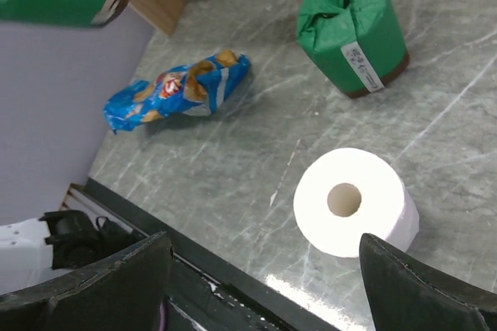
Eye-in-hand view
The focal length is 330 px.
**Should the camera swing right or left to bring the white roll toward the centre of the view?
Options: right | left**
right

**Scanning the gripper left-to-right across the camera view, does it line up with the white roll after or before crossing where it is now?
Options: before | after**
after

